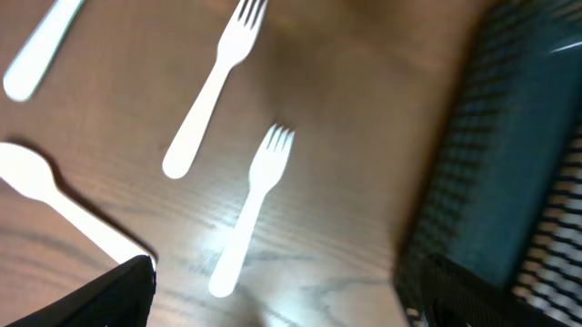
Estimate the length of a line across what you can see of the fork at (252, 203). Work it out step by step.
Physical size ≈ 16.5 cm
Edge pixels: (213, 294), (284, 129)
Apparent size = √((284 - 213)² + (294 - 129)²) = 180 px
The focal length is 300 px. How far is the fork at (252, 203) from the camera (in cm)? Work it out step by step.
Depth = focal length · physical size / apparent size = 300 · 16.5 / 180 = 27.5 cm
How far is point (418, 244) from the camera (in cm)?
26.4
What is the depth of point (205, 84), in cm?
24.7
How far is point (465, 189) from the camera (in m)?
0.24
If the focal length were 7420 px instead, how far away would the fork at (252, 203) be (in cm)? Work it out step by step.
Depth = focal length · physical size / apparent size = 7420 · 16.5 / 180 = 680.2 cm
